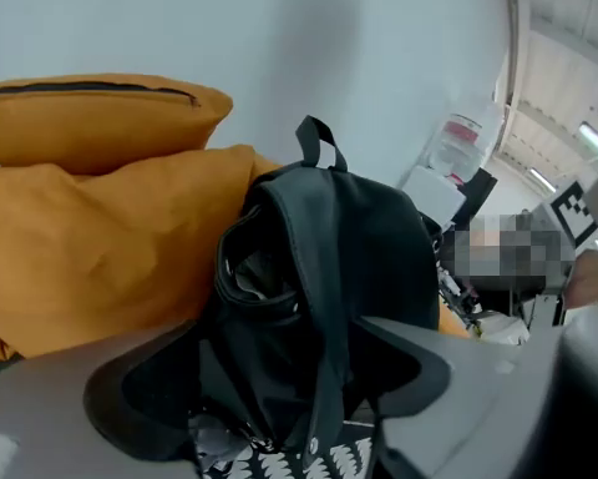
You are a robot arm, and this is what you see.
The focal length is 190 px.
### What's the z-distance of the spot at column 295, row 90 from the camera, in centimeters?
It's about 35.1 cm away.

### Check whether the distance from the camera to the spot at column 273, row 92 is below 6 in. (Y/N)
N

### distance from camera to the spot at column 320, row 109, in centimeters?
About 42.0 cm from the camera.

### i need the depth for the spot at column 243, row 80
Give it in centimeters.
Maybe 28.1 cm.

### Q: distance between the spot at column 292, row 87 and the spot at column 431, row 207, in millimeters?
Close to 819 mm.

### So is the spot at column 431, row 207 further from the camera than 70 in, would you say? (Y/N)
N

